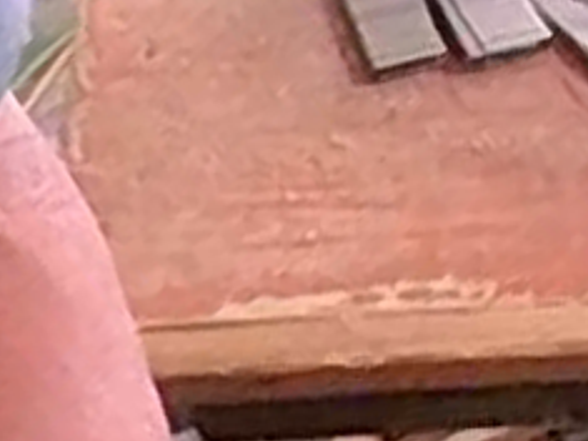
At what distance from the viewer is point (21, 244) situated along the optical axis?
320 mm

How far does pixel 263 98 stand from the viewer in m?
0.57

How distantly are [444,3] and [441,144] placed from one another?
0.06 m

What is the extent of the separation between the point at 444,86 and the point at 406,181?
42 millimetres

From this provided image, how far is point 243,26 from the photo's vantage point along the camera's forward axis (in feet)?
1.97

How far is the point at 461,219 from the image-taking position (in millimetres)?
519

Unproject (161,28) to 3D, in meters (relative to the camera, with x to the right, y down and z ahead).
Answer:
(-0.046, -0.066, 0.608)

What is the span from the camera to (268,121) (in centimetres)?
56.1

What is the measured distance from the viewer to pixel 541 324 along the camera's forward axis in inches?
18.91

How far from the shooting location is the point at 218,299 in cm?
50.8

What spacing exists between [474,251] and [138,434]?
215 millimetres

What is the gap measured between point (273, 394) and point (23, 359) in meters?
0.19

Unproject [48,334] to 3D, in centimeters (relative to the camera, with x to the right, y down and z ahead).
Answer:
(-4.3, 2.0, 31.1)

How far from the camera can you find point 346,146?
1.797 feet

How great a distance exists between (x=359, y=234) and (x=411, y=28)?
9.3cm

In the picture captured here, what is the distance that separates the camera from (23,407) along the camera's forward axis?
30.2 centimetres

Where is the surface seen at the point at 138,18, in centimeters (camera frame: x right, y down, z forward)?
(-5.4, -7.0, 61.6)

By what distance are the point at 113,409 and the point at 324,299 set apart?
7.69 inches
